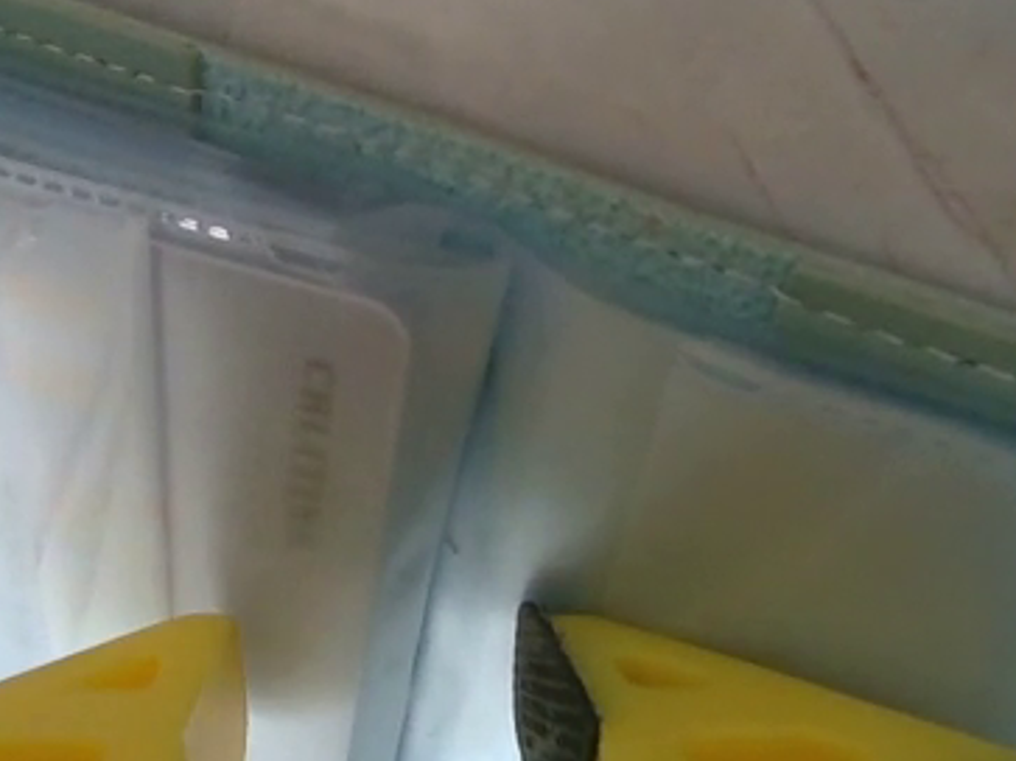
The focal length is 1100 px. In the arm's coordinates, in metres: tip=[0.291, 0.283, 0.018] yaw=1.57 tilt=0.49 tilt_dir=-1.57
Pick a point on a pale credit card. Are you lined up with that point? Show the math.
Pale credit card: at (289, 446)
Going straight down, the gripper lands at: (399, 657)
Error right in the image ≈ -0.007 m
Error up in the image ≈ 0.022 m
Image right, in the arm's axes = (cos(yaw), sin(yaw)) = (cos(1.57), sin(1.57)) = (0.001, 1.000)
Image up, in the arm's axes = (-sin(yaw), cos(yaw)) = (-1.000, 0.001)
Move = error right · image right + error up · image up = -0.007 · (0.001, 1.000) + 0.022 · (-1.000, 0.001) = (-0.022, -0.007) m
Goal = tip + move = (0.291, 0.283) + (-0.022, -0.007) = (0.269, 0.276) m
Distance to move = √((-0.022)² + (-0.007)²) = 0.023 m
Lined up (within 0.02 m)? 0.023 ≥ 0.02, so no
